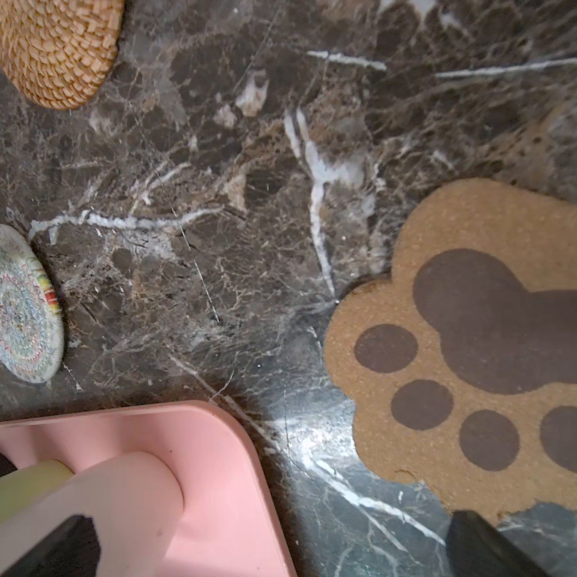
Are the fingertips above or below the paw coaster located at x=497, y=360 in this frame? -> Below.
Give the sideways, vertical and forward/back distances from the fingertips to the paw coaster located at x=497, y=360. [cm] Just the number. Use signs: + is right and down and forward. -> [+8.0, -1.8, +5.1]
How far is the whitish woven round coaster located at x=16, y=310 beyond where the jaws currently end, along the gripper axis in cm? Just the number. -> 17.3
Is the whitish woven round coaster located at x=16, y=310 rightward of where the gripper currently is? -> No.
